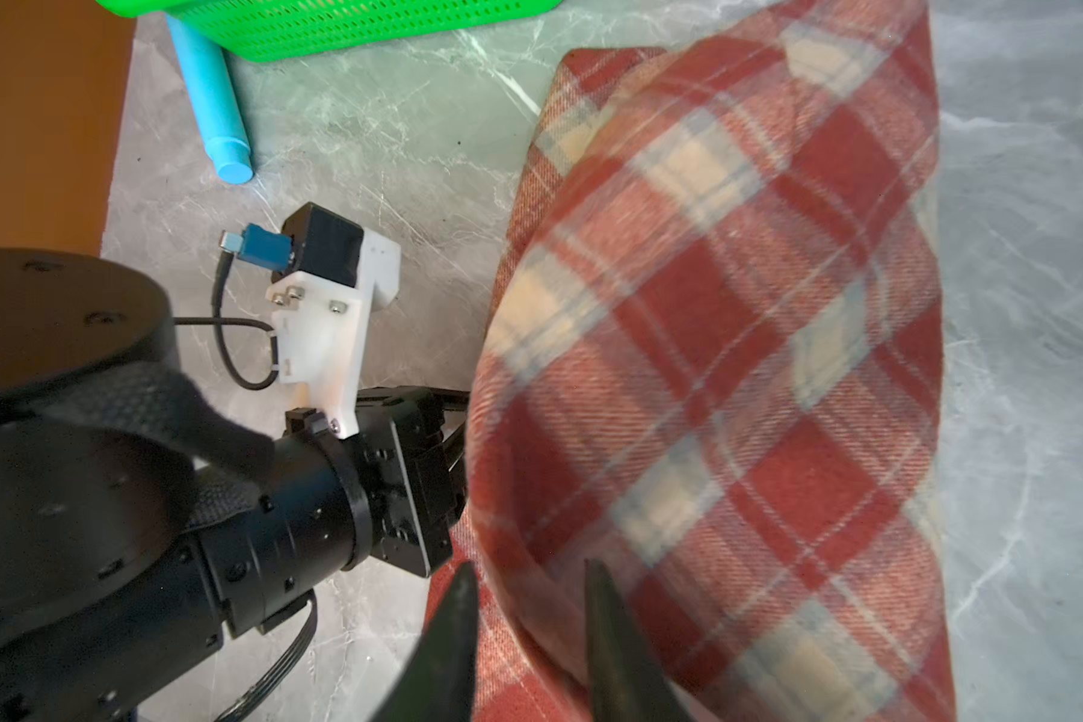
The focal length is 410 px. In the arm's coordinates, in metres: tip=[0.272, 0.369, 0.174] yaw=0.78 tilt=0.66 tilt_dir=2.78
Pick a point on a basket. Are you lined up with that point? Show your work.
Basket: at (354, 24)
Going straight down, the gripper lands at: (607, 471)
Offset right in the picture ≈ -0.171 m
Offset up in the picture ≈ 0.297 m
Picture right, in the arm's axes = (cos(yaw), sin(yaw)) = (cos(0.78), sin(0.78)) = (0.711, 0.703)
Picture up, in the arm's axes = (-sin(yaw), cos(yaw)) = (-0.703, 0.711)
Move = offset right × picture right + offset up × picture up = -0.171 × (0.711, 0.703) + 0.297 × (-0.703, 0.711) = (-0.330, 0.091) m
Goal = tip + move = (0.272, 0.369) + (-0.330, 0.091) = (-0.058, 0.460) m
Distance to move = √((-0.330)² + 0.091²) = 0.342 m
Lined up (within 0.02 m)? 0.342 ≥ 0.02, so no
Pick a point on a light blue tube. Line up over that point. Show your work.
Light blue tube: at (215, 106)
Going straight down, the gripper lands at: (607, 471)
Offset right in the picture ≈ -0.303 m
Offset up in the picture ≈ 0.264 m
Picture right, in the arm's axes = (cos(yaw), sin(yaw)) = (cos(0.78), sin(0.78)) = (0.711, 0.703)
Picture up, in the arm's axes = (-sin(yaw), cos(yaw)) = (-0.703, 0.711)
Move = offset right × picture right + offset up × picture up = -0.303 × (0.711, 0.703) + 0.264 × (-0.703, 0.711) = (-0.401, -0.025) m
Goal = tip + move = (0.272, 0.369) + (-0.401, -0.025) = (-0.129, 0.344) m
Distance to move = √((-0.401)² + (-0.025)²) = 0.402 m
Already lined up (within 0.02 m)? 0.402 ≥ 0.02, so no
